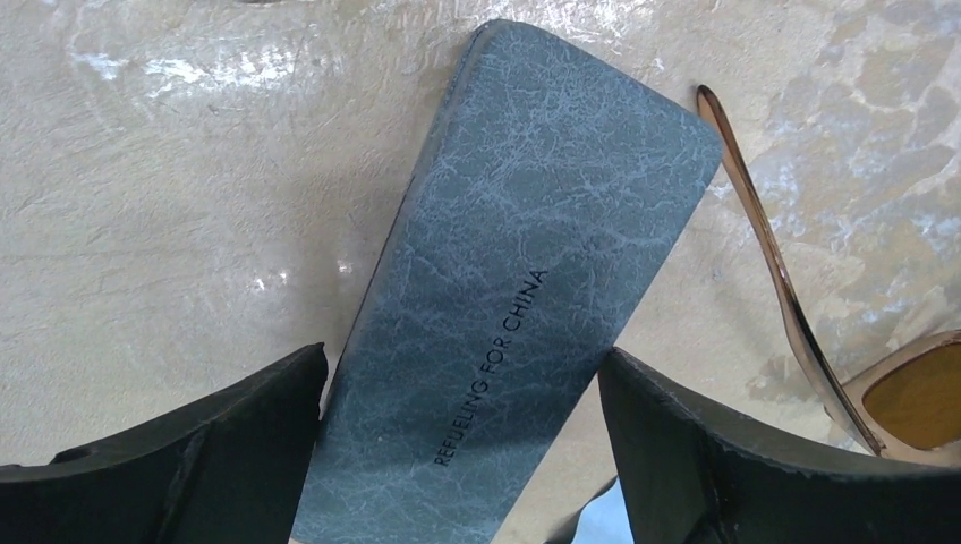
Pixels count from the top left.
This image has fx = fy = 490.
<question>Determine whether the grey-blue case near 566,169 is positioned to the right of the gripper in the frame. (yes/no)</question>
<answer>yes</answer>
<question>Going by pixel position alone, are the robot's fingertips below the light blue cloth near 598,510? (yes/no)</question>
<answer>no</answer>
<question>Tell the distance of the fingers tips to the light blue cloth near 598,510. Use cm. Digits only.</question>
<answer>11.1</answer>
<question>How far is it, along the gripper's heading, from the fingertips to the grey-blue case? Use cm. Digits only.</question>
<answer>1.3</answer>
